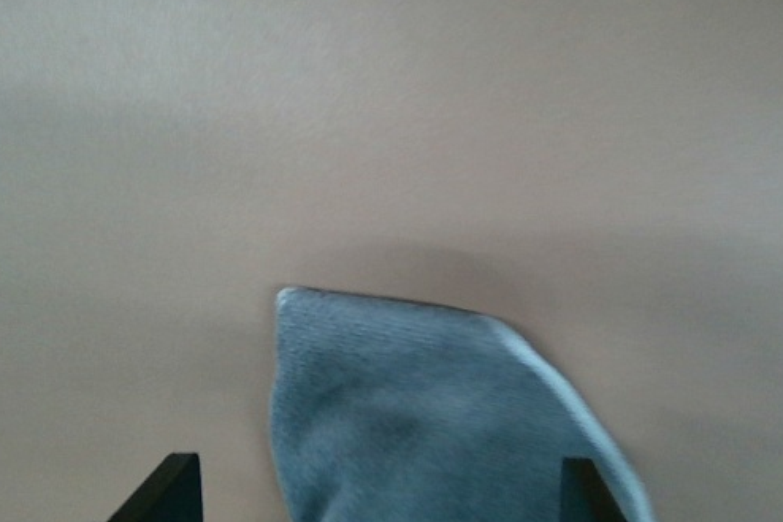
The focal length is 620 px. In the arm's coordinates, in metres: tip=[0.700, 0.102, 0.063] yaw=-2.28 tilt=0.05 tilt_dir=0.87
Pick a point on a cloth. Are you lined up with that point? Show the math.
Cloth: at (425, 429)
Spot straight below the gripper: (403, 393)
Error right in the picture ≈ 0.007 m
Error up in the picture ≈ -0.013 m
Picture right, in the arm's axes = (cos(yaw), sin(yaw)) = (cos(-2.28), sin(-2.28)) = (-0.651, -0.759)
Picture up, in the arm's axes = (-sin(yaw), cos(yaw)) = (0.759, -0.651)
Move = error right * picture right + error up * picture up = 0.007 * (-0.651, -0.759) + (-0.013) * (0.759, -0.651) = (-0.014, 0.003) m
New position = tip + move = (0.700, 0.102) + (-0.014, 0.003) = (0.686, 0.105) m
Distance to move = sqrt((-0.014)^2 + 0.003^2) = 0.014 m
Lined up (within 0.02 m)? 0.014 < 0.02, so yes
